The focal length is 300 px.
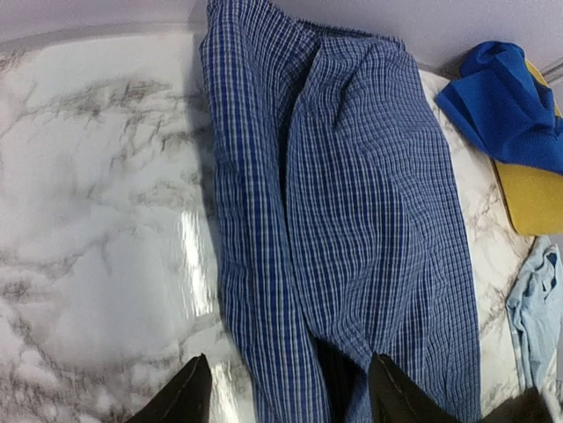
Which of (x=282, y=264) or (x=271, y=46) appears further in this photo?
(x=271, y=46)

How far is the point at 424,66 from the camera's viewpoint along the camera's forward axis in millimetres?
385

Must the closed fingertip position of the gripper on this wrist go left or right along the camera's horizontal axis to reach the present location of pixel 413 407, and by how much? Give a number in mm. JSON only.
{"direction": "right", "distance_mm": 31}

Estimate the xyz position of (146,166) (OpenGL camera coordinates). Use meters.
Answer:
(-0.102, 0.037, -0.198)

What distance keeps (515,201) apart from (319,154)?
0.37 meters

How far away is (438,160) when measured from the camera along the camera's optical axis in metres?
0.29

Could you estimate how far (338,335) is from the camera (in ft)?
0.64

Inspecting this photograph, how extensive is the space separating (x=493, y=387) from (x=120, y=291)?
47.6 centimetres

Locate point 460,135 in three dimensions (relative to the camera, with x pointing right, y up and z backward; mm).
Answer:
(255, 120, -374)

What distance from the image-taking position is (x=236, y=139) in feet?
0.54

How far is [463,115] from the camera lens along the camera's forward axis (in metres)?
0.35

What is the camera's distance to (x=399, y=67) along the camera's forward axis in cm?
30.0

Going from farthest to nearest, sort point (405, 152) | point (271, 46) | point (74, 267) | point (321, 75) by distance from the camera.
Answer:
1. point (405, 152)
2. point (321, 75)
3. point (271, 46)
4. point (74, 267)

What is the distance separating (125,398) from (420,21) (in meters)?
0.49

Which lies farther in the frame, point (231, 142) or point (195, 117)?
point (195, 117)

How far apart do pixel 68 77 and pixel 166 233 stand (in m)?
0.16

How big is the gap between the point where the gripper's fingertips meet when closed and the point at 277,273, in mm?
75

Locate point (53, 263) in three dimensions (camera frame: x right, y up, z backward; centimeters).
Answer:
(-15.9, -3.1, -15.7)

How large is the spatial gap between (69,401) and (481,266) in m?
0.46

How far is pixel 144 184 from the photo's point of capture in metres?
0.20

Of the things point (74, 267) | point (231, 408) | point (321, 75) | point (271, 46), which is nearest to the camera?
point (74, 267)

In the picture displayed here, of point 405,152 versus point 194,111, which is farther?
point 405,152

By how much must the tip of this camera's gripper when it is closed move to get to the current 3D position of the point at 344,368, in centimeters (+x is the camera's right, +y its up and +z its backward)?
(4.2, -6.0, -10.8)

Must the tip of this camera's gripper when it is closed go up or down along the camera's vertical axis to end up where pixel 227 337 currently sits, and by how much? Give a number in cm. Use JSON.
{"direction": "down", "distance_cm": 3.2}

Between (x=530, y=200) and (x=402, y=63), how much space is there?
284 millimetres

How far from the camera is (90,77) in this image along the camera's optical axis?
0.19 metres

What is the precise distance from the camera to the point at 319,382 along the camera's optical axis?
168mm
